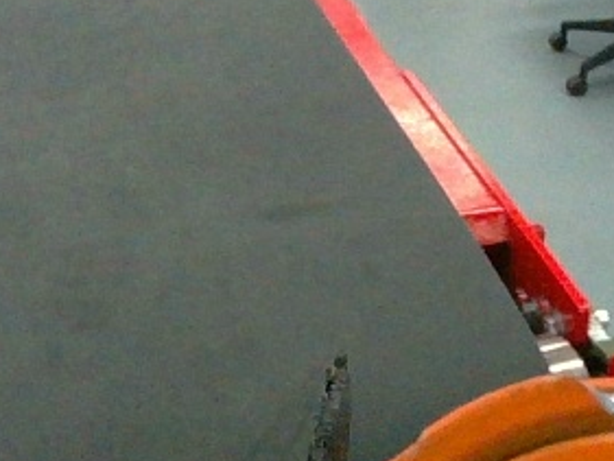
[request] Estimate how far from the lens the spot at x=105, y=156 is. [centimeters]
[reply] 62.9cm
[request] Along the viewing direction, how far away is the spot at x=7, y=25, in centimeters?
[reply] 86.1cm
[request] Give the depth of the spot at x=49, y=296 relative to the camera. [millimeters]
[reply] 496mm
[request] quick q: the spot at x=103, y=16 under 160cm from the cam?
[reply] Yep
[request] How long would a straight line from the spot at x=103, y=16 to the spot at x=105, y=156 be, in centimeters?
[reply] 29.5cm
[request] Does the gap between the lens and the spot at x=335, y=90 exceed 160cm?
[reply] Nope
